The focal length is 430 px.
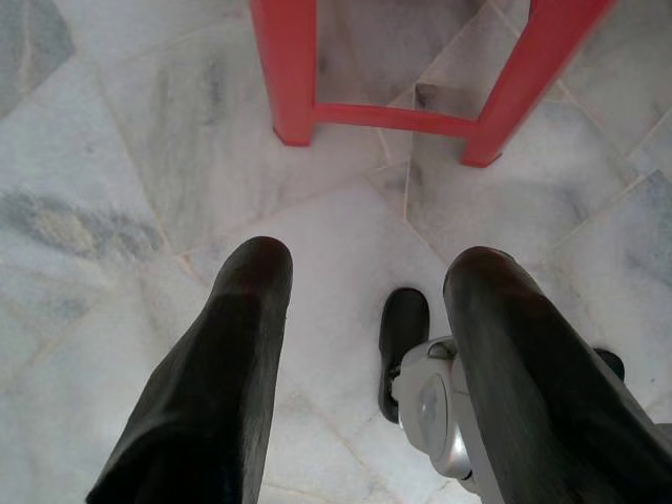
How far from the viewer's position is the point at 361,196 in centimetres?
64.0

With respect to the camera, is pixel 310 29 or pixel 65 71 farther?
pixel 65 71

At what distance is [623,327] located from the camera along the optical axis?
0.636 m

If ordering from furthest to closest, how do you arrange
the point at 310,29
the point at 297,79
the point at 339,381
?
the point at 339,381
the point at 297,79
the point at 310,29

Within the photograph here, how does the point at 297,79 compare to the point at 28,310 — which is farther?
the point at 28,310

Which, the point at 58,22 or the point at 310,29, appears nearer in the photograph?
the point at 310,29

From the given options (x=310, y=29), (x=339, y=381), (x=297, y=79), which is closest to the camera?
(x=310, y=29)

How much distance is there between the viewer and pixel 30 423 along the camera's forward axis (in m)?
0.642

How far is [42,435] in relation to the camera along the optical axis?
0.641m

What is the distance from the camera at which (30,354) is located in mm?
644

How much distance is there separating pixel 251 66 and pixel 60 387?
56.4 cm

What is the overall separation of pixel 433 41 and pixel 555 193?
295 mm

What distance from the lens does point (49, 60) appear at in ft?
2.147

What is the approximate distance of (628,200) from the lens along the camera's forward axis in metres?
0.637

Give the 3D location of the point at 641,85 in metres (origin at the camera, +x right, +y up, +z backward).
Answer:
(0.450, 0.248, -0.634)

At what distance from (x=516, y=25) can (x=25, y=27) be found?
0.749 meters

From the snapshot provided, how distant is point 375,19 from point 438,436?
59.6cm

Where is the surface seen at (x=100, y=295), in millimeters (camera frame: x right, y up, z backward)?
(-361, -66, -644)

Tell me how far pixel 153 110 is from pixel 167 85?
44mm

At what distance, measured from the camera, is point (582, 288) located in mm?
638

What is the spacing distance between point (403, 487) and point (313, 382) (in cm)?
20.3

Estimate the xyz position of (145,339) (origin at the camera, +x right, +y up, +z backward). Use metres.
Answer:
(-0.291, -0.132, -0.641)

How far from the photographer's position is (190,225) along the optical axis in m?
0.643
